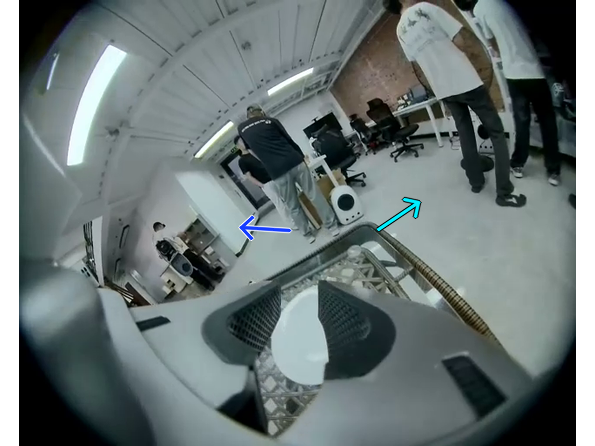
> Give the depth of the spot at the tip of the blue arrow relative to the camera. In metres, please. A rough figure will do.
3.6
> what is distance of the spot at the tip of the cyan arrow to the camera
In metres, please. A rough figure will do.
1.1
